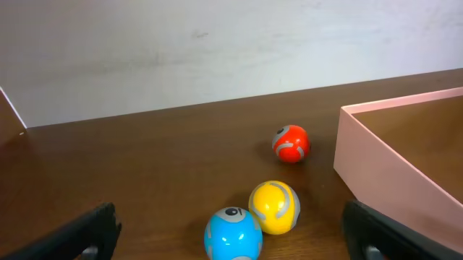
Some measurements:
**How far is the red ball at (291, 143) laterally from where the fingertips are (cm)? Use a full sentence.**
To be in line with the red ball at (291, 143), the fingertips should slide 8.8 centimeters to the right.

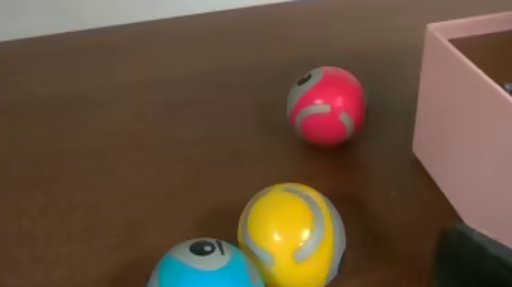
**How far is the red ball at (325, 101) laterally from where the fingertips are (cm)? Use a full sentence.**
To be in line with the red ball at (325, 101), the fingertips should slide 8.6 centimeters to the right.

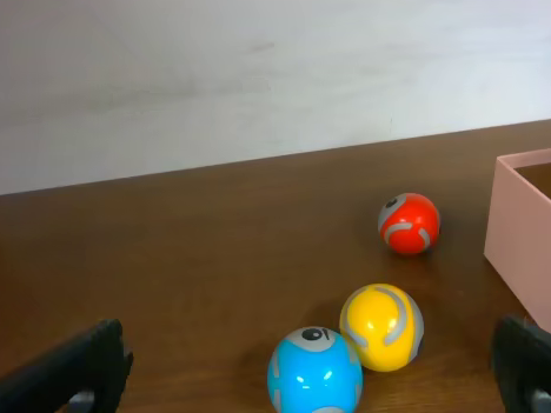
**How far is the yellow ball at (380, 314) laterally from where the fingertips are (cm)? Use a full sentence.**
To be in line with the yellow ball at (380, 314), the fingertips should slide 4.4 centimeters to the right.

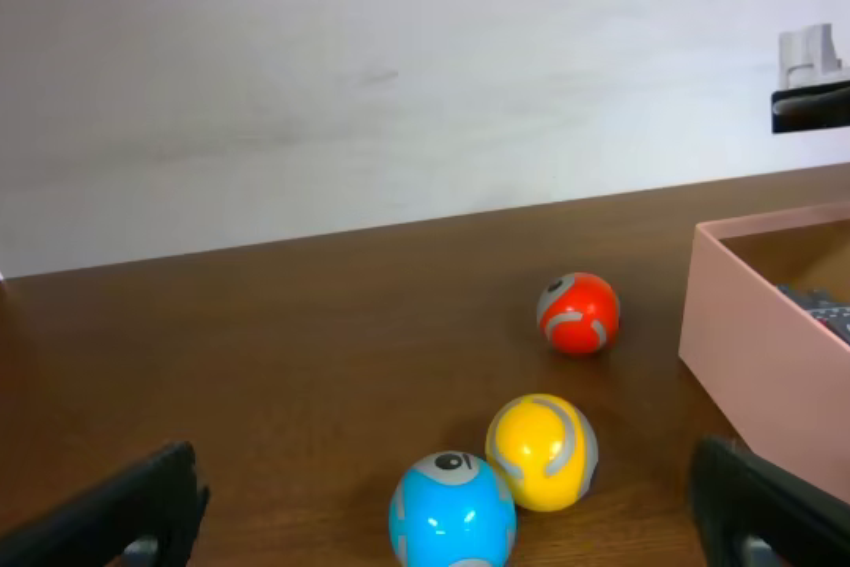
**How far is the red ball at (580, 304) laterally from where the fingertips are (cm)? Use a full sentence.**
To be in line with the red ball at (580, 304), the fingertips should slide 8.8 centimeters to the right.

